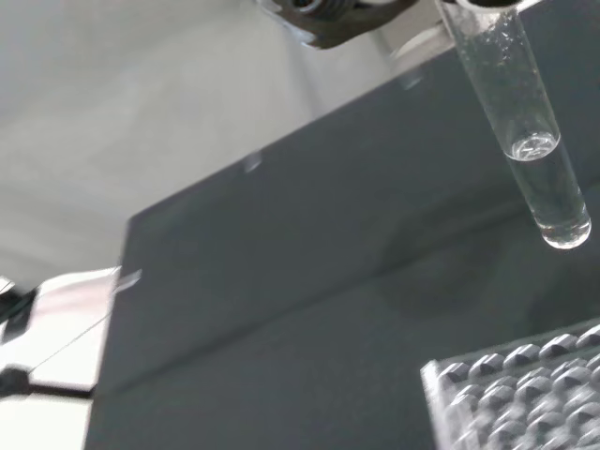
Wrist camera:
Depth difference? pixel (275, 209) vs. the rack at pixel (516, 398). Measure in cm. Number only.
30.8

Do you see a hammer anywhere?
No

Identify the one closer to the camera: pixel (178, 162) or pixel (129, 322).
pixel (129, 322)

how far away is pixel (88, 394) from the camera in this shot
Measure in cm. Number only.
69.6

